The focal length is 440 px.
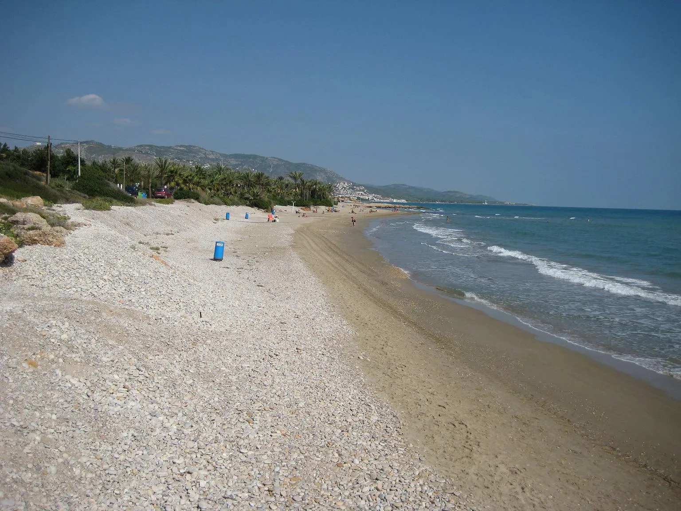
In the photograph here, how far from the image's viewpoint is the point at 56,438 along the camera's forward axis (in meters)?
4.80

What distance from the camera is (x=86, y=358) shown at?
6.43m

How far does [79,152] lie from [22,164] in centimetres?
1055

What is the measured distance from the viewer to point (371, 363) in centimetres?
896

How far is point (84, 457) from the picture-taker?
4684 millimetres

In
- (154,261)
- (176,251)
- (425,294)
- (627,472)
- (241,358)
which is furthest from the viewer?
(176,251)

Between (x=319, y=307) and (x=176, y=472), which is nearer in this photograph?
(x=176, y=472)

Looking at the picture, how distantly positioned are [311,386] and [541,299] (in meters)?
11.6

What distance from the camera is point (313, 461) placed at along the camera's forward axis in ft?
17.8

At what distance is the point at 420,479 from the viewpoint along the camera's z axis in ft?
17.4

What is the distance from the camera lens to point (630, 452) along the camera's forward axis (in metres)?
6.37

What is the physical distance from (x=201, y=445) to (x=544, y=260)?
86.1 ft

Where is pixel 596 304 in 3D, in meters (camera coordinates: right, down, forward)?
(8.90, 1.72, 15.20)

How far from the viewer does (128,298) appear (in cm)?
973

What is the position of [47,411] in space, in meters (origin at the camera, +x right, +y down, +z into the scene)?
(-3.44, 1.84, 5.12)

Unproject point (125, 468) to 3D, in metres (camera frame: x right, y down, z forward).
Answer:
(-2.32, 2.29, 4.71)

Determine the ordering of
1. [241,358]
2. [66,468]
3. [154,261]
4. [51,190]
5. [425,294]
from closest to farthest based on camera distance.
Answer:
[66,468] < [241,358] < [154,261] < [425,294] < [51,190]

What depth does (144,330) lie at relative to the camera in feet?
27.1

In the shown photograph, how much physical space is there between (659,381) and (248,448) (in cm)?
845

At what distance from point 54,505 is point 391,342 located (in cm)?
748

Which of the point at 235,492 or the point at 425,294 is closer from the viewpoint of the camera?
the point at 235,492

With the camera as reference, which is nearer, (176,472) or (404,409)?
(176,472)

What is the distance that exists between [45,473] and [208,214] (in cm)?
4230
